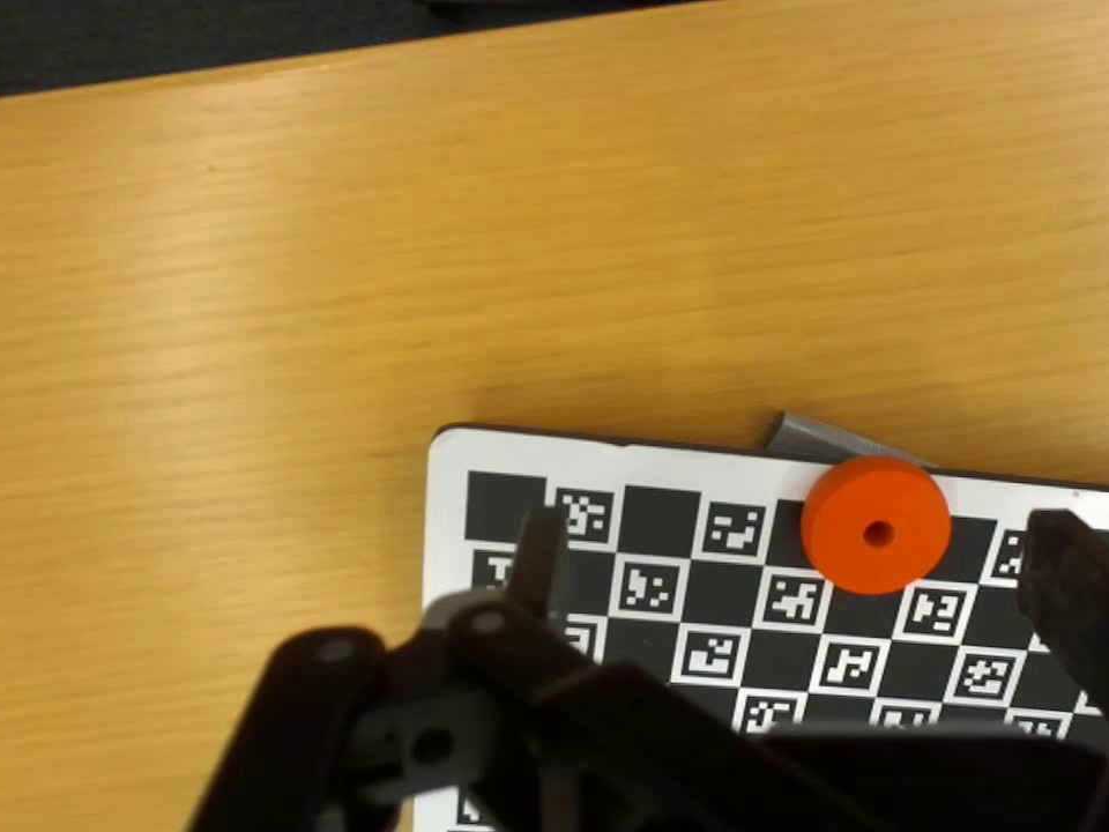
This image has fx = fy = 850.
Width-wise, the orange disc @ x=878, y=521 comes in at 4 cm.
